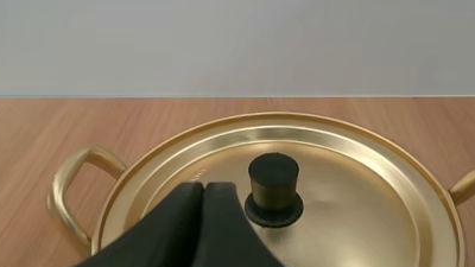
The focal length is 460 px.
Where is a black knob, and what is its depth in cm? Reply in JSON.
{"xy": [273, 204], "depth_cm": 20.2}
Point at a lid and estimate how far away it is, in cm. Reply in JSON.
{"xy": [375, 242], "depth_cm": 19.6}
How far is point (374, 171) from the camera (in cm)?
24.0
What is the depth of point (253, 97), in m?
0.436
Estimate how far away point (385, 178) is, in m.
0.235
